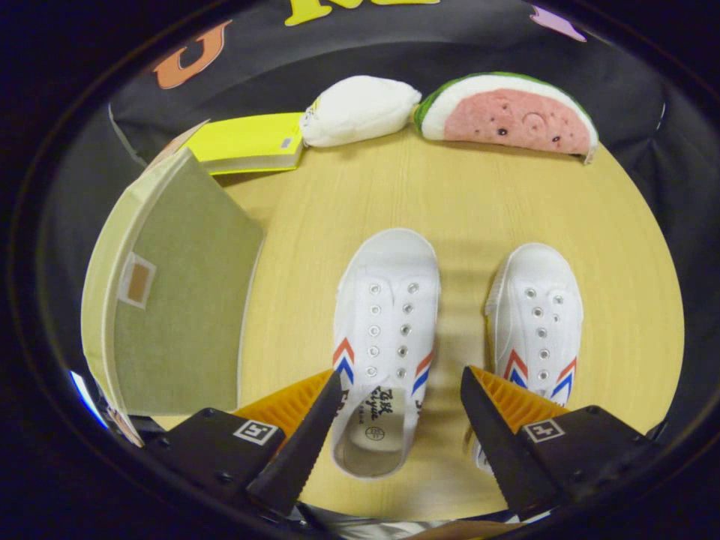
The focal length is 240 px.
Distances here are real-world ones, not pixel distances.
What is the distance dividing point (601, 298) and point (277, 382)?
36.9 centimetres

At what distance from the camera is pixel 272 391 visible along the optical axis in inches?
8.43

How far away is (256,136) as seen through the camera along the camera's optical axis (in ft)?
1.109

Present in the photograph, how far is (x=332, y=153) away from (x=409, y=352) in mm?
366

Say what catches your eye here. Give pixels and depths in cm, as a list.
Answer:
- white plush [359,109]: 26.5 cm
- pale wood-grain table [455,195]: 26.5 cm
- watermelon-slice plush [507,115]: 21.0 cm
- yellow book [253,141]: 33.2 cm

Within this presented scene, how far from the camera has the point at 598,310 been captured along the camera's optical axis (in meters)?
0.156

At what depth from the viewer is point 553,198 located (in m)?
0.230

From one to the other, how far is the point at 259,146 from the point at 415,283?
0.361 metres

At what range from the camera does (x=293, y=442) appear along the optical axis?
6.8cm

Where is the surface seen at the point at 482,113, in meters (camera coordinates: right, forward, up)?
(0.149, 0.224, 0.245)

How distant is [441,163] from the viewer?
29.8 cm

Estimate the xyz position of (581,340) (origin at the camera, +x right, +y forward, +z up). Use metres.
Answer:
(0.214, 0.152, -0.080)

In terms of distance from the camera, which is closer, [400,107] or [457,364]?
[457,364]

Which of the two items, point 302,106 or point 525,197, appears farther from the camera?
point 302,106

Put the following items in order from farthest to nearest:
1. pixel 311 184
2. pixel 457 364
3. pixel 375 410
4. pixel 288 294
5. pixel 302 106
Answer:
pixel 302 106 > pixel 311 184 > pixel 288 294 > pixel 457 364 > pixel 375 410

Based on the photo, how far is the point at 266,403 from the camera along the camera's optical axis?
0.098 meters

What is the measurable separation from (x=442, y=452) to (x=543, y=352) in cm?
13.9

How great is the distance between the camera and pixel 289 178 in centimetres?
35.8
